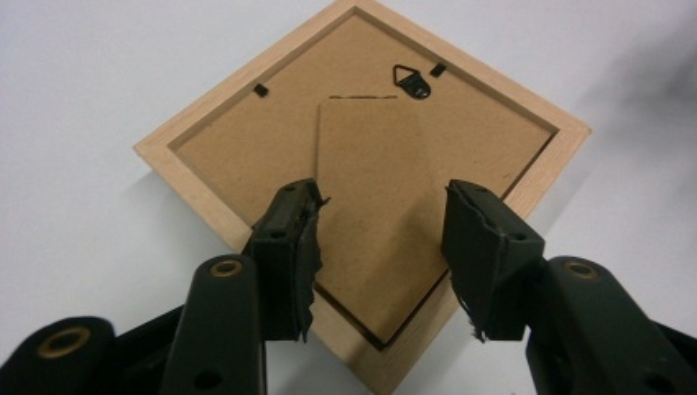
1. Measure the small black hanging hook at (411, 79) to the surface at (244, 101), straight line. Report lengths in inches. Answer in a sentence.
That's roughly 2.7 in.
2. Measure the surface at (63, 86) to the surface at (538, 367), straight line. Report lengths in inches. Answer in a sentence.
That's roughly 9.3 in.
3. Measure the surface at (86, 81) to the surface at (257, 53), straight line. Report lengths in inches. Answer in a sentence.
That's roughly 3.5 in.
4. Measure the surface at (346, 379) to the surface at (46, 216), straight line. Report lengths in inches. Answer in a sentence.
That's roughly 5.6 in.
